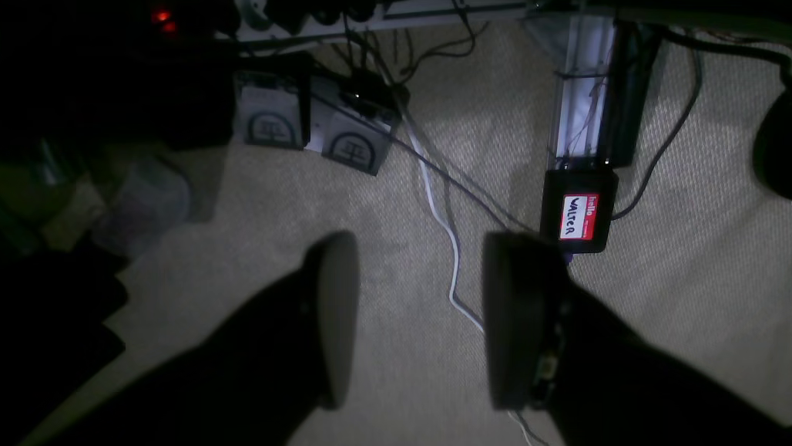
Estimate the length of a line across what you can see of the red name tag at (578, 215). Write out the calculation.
Real size: about 6.8 cm
Endpoints: (575, 240), (581, 194)
Size in pixels = sqrt((581 - 575)^2 + (240 - 194)^2) = 46 px
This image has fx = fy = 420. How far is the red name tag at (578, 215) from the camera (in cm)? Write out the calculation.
Depth = focal length * real size / size in pixels = 420 * 6.8 / 46 = 62.1 cm
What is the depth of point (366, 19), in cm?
50.3
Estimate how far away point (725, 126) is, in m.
0.633
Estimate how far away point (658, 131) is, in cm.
64.2
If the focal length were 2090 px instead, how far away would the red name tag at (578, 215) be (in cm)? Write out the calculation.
Depth = focal length * real size / size in pixels = 2090 * 6.8 / 46 = 309.0 cm
